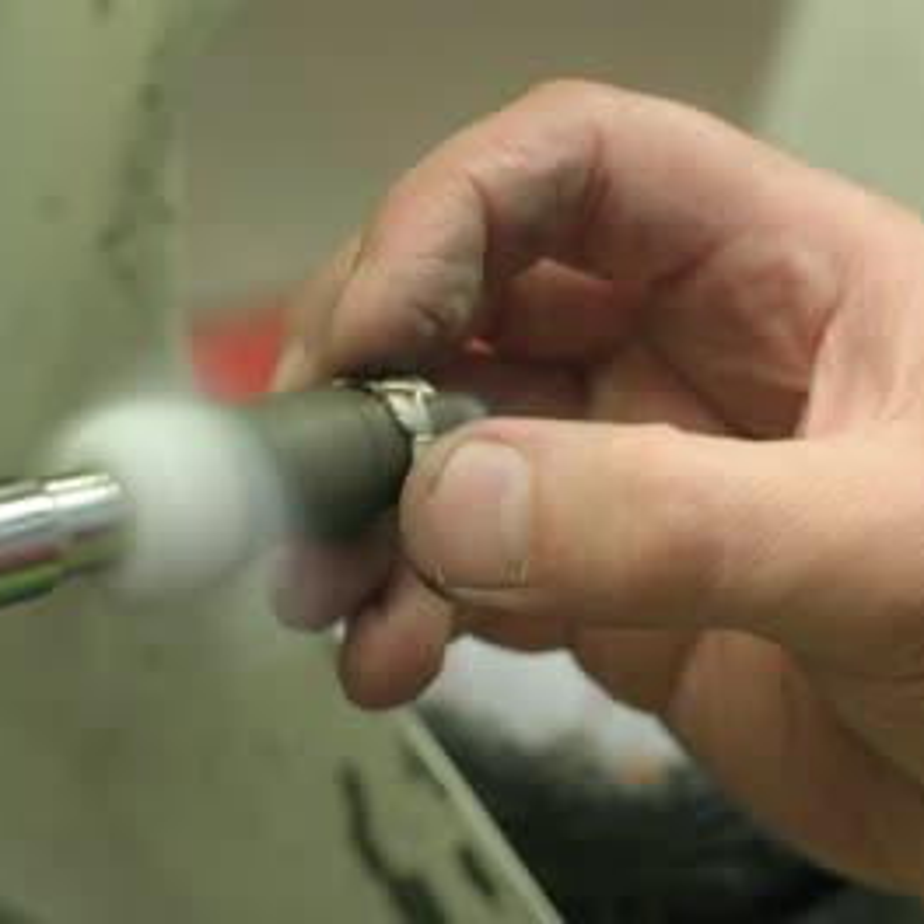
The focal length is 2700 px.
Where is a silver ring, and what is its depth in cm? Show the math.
Pixel: (400, 404)
Endpoints: (341, 379), (435, 435)
Size in the image = √((435 − 341)² + (435 − 379)²) = 109 px
Actual size ≈ 1.2 cm
Depth = focal length × actual size / size in the image = 2700 × 1.2 / 109 = 29.7 cm
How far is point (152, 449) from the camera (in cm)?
25.9
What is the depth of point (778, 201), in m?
0.32
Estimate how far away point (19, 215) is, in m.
0.36
